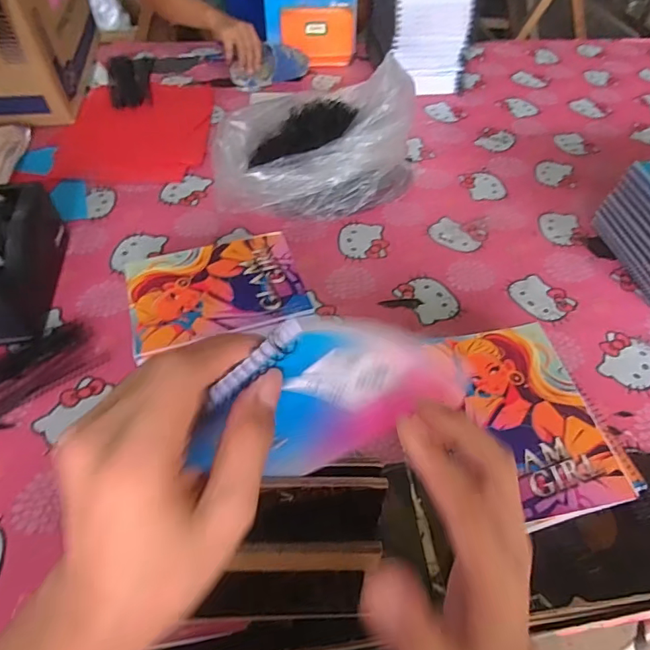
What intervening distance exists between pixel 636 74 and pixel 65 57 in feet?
4.135

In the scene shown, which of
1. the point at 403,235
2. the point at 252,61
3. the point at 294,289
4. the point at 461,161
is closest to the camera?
the point at 294,289

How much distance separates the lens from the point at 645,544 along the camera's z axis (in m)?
0.447

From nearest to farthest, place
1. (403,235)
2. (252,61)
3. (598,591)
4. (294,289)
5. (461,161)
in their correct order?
1. (598,591)
2. (294,289)
3. (403,235)
4. (461,161)
5. (252,61)

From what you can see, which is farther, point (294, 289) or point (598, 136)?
point (598, 136)

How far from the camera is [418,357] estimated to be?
0.270 m

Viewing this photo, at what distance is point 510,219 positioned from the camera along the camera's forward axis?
29.60 inches

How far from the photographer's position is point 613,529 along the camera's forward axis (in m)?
0.453

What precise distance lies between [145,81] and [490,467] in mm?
1092

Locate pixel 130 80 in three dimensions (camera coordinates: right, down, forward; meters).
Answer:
(-0.409, -0.517, 1.017)

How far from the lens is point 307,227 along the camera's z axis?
0.734 metres

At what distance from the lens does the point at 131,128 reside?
0.901 metres

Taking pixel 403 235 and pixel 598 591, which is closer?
pixel 598 591

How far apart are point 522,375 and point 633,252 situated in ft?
1.046

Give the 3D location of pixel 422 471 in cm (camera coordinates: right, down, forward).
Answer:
(4.3, 6.4, 21.1)

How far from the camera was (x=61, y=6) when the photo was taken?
93.3 cm

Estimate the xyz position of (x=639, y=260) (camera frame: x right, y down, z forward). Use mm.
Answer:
(438, -90, 644)

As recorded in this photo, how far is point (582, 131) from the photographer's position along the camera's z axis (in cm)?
95.0

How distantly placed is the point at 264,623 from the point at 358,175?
0.553 m

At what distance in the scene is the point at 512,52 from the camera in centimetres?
117.8

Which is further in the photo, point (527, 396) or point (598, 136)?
point (598, 136)

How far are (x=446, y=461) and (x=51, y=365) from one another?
0.512m

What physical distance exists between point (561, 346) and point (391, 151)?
364 mm
